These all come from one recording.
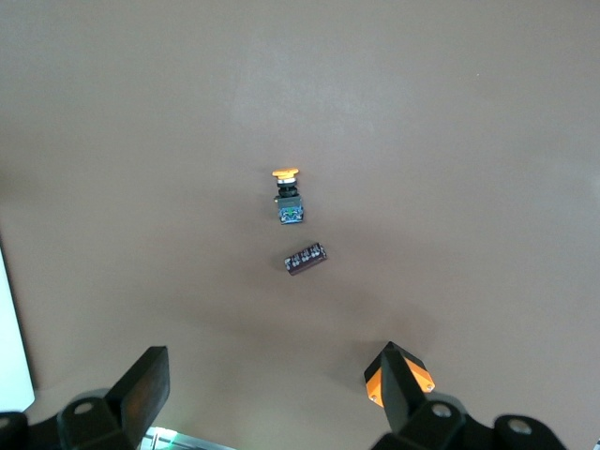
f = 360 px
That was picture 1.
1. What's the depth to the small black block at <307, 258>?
The small black block at <307, 258> sits about 21.9 in away.
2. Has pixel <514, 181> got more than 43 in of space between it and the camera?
no
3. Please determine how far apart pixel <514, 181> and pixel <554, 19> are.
Around 8.8 in, point to point.
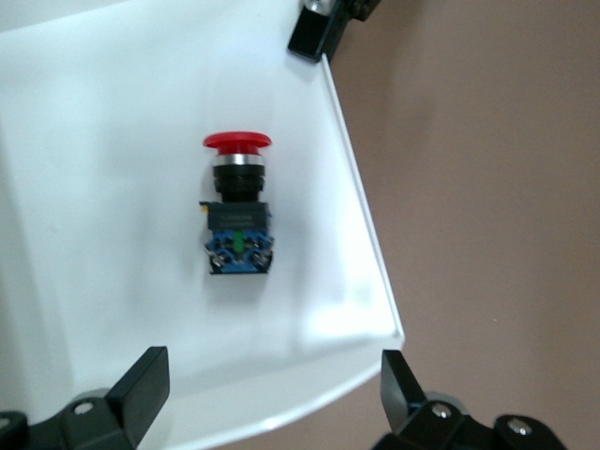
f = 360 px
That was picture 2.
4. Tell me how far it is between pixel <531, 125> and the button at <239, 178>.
Estimated: 12.7 in.
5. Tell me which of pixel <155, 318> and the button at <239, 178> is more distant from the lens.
Pixel <155, 318> is the more distant one.
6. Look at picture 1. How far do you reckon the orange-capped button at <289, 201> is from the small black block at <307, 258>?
Somewhere around 3.6 in.
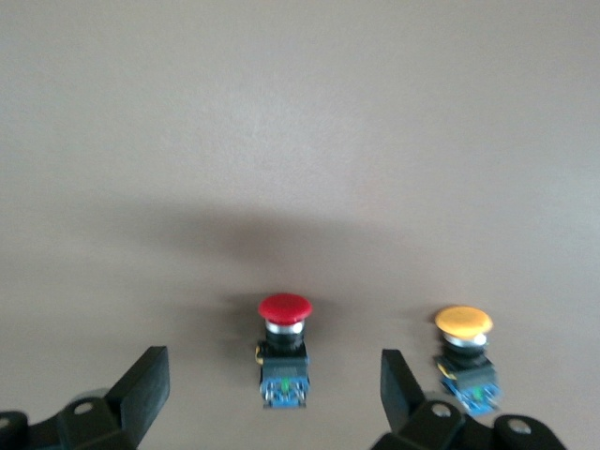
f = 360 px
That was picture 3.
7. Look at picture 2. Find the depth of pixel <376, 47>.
14.4 in, roughly.
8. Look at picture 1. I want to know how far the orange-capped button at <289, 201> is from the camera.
The orange-capped button at <289, 201> sits about 21.1 in away.
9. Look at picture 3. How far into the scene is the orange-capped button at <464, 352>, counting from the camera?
10.9 in.
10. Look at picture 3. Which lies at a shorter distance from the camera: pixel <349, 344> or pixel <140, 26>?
Pixel <140, 26> sits closer.
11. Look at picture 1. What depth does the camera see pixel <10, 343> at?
That's 23.8 in.
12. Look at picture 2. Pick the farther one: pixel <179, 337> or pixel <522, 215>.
Looks like pixel <522, 215>.
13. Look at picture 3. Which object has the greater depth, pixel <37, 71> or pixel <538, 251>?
Looks like pixel <538, 251>.
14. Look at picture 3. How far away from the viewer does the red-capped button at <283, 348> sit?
10.5 in, roughly.
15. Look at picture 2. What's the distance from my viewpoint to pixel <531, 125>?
Pixel <531, 125> sits about 14.4 in away.
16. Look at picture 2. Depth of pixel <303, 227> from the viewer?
9.4 in or so.
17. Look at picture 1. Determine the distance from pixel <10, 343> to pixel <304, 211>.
approx 21.3 in
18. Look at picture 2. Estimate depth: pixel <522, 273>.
Its depth is about 14.5 in.
